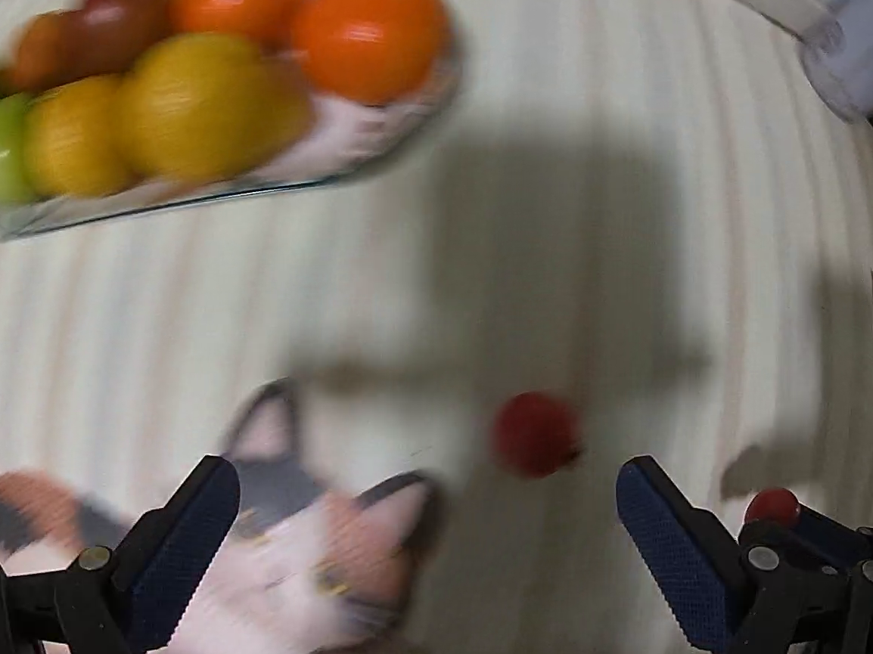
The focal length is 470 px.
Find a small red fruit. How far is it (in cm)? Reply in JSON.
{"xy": [537, 439], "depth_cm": 15.5}
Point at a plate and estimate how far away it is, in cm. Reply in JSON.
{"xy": [352, 136], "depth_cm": 18.0}
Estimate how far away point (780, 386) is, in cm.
18.5
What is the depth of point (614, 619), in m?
0.164
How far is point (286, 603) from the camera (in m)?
0.160
